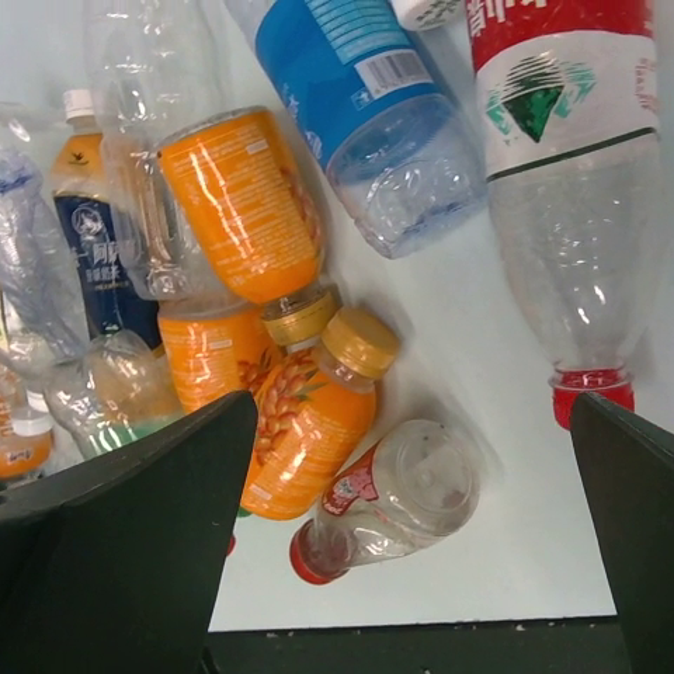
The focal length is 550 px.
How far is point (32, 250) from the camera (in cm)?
30.5
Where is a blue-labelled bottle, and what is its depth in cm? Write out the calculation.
Pixel: (355, 113)
Edge pixels: (309, 147), (431, 74)
Size in pixels = sqrt((431 - 309)^2 + (147 - 74)^2) = 142 px
True size ≈ 5.8 cm
Depth = focal length * true size / size in pixels = 550 * 5.8 / 142 = 22.5 cm
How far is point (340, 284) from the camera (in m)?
0.315
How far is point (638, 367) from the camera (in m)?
0.241
